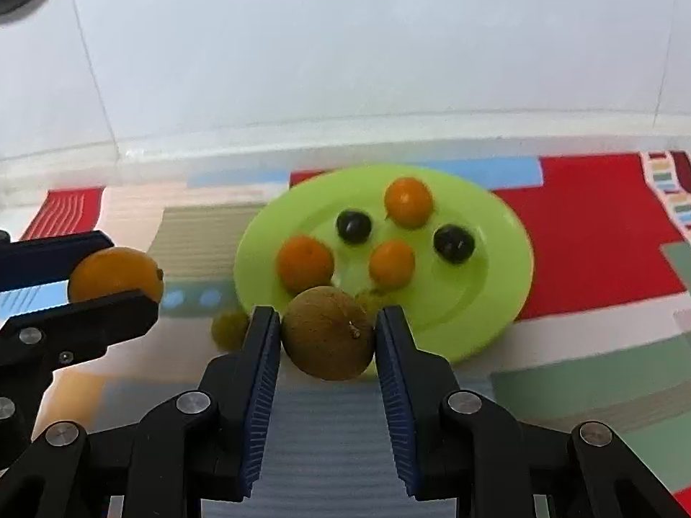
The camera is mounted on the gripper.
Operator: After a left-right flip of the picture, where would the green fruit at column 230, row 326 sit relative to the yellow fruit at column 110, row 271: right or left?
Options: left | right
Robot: left
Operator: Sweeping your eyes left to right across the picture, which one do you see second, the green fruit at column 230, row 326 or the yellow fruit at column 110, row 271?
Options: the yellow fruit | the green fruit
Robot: the green fruit
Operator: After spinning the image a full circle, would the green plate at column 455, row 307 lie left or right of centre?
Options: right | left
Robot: right
